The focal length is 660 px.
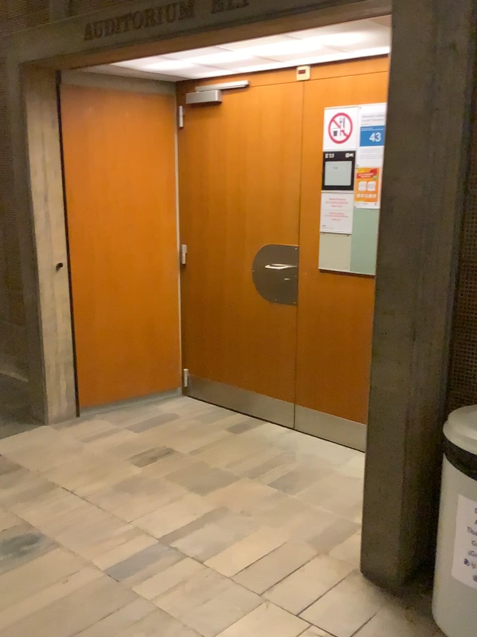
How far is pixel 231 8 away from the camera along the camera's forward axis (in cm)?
262

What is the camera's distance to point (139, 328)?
4.44 m

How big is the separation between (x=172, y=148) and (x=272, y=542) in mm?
2686

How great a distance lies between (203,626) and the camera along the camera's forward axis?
7.34ft

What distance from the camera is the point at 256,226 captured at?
4.02 meters

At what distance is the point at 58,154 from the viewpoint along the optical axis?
153 inches

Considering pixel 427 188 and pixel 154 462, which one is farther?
pixel 154 462

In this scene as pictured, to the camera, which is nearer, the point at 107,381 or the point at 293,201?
the point at 293,201

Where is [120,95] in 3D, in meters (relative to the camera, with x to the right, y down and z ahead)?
(-0.72, -1.35, 4.04)

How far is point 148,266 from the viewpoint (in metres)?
4.39

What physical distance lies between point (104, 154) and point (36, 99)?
1.70 feet

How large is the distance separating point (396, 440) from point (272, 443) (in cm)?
159

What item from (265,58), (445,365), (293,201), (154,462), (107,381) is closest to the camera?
(445,365)

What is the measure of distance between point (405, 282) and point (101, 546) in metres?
1.64

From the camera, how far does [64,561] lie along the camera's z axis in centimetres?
262

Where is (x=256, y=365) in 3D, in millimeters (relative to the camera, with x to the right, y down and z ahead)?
(116, 303, 4208)

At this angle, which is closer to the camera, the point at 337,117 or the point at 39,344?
the point at 337,117

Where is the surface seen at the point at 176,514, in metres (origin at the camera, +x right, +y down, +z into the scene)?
(-0.29, 0.90, 3.01)

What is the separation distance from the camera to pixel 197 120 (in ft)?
14.0

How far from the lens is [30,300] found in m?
3.98

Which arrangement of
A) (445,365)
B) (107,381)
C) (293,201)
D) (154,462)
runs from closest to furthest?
(445,365), (154,462), (293,201), (107,381)

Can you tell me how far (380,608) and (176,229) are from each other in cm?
289

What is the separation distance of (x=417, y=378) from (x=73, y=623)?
149 cm
